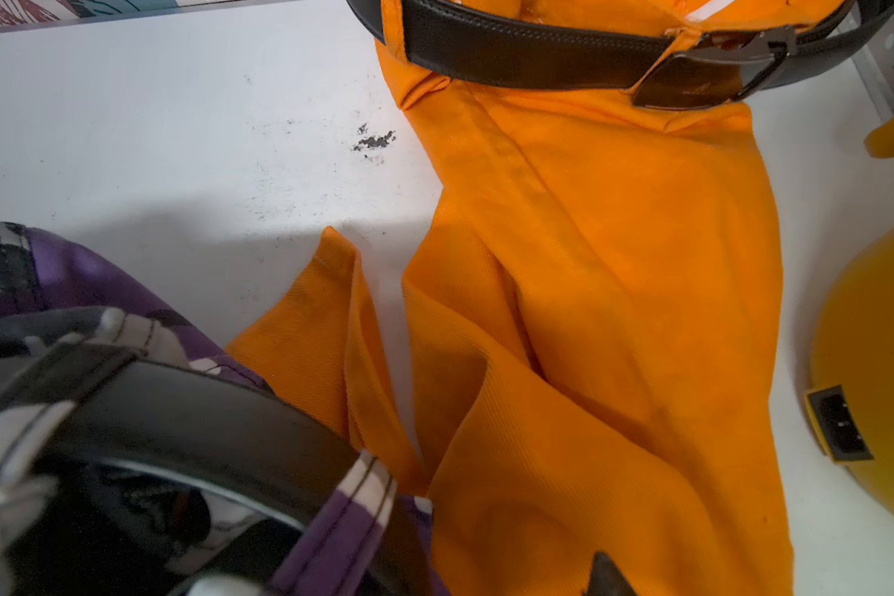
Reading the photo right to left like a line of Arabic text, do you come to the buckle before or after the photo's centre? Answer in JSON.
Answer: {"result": "before"}
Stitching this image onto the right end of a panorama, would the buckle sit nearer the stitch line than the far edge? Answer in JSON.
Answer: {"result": "no"}
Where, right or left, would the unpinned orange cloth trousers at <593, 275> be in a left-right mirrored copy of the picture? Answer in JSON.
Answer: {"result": "left"}
